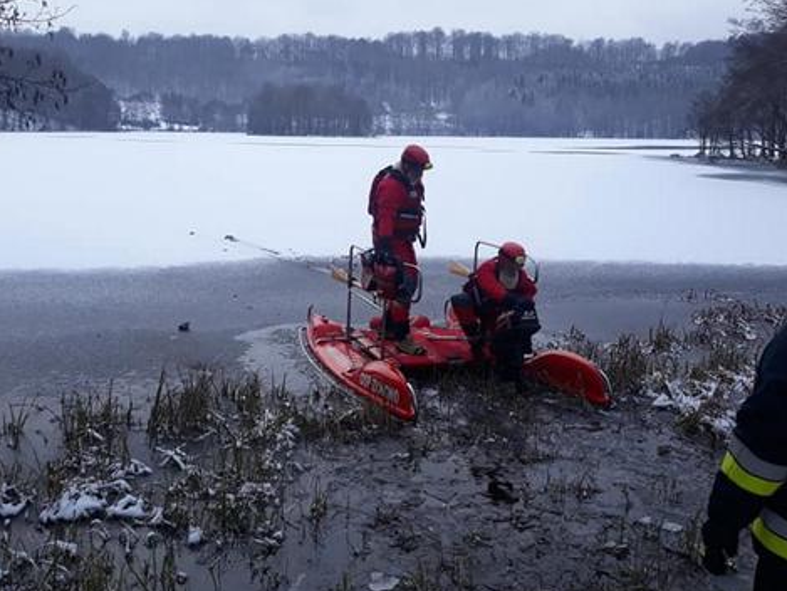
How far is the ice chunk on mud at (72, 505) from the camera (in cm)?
521.9
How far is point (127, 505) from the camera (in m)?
5.23
